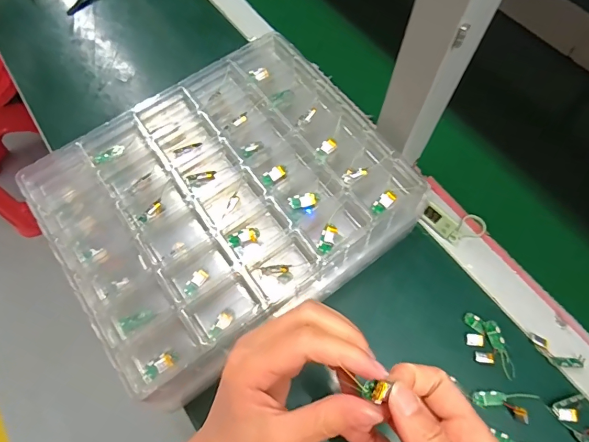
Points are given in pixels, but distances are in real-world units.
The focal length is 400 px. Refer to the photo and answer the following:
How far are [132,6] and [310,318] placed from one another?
576mm

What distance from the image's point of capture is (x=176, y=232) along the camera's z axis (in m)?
0.361

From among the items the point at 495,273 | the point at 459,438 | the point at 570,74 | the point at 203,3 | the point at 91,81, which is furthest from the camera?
the point at 570,74

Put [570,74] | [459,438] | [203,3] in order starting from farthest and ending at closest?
[570,74] > [203,3] > [459,438]

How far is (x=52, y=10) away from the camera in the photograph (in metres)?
0.580

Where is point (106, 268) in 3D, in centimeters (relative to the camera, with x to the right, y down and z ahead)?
(-16.7, 4.2, 34.9)

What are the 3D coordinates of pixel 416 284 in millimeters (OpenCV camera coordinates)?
(123, 64, 409)

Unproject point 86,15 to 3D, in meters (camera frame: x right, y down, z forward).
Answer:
(-0.307, -0.302, 0.567)

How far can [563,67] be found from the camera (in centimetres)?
82.0

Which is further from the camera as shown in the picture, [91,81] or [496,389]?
[91,81]

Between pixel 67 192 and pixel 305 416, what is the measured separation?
29.7 centimetres

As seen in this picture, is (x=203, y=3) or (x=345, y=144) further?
(x=203, y=3)

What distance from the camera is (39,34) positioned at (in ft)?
1.850

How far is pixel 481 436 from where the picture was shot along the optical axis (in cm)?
21.1

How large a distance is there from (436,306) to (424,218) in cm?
9.3

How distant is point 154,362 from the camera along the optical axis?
323 mm

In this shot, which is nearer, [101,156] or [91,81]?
[101,156]

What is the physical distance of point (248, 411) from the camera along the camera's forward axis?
0.705ft

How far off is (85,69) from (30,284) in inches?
40.44

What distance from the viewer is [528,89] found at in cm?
86.7

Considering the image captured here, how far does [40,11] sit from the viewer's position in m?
0.580

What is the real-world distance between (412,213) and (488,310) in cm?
12.3

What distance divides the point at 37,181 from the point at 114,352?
0.186 metres
